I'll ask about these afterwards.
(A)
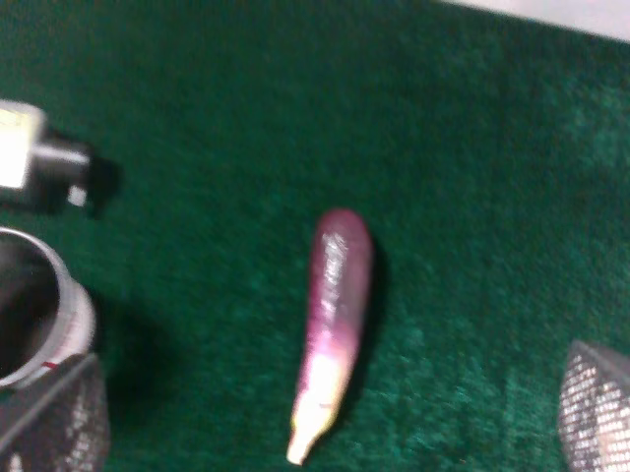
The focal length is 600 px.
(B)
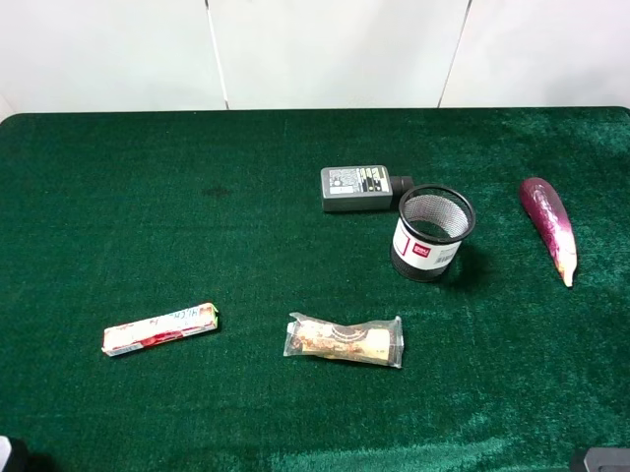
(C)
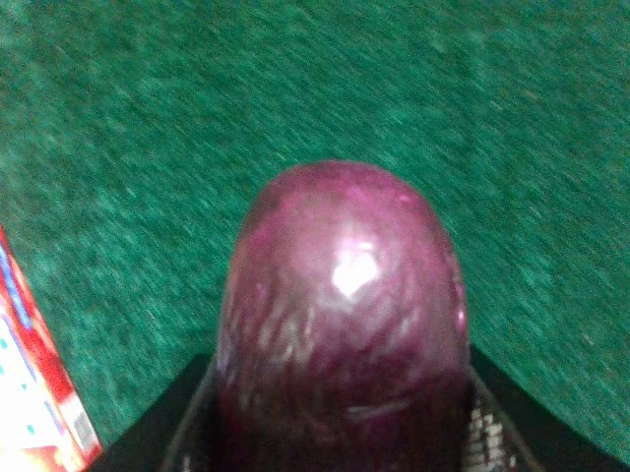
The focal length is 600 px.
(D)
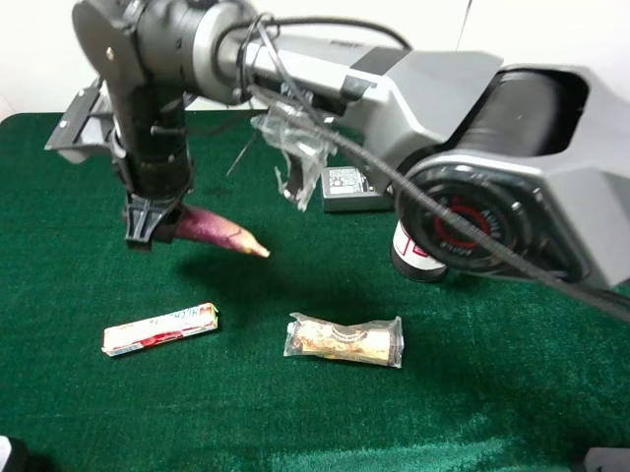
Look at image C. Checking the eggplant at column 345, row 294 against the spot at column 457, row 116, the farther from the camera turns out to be the spot at column 457, row 116.
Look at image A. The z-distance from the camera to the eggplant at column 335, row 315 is 39.7 centimeters.
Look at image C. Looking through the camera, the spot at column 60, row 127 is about 18.3 centimeters away.
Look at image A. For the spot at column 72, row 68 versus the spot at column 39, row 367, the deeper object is the spot at column 72, row 68.
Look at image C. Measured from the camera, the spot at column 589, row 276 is 20.4 centimeters away.
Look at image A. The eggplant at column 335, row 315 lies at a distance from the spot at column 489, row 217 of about 16.4 centimeters.
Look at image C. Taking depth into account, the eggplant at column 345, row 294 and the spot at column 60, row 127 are 13.3 centimeters apart.
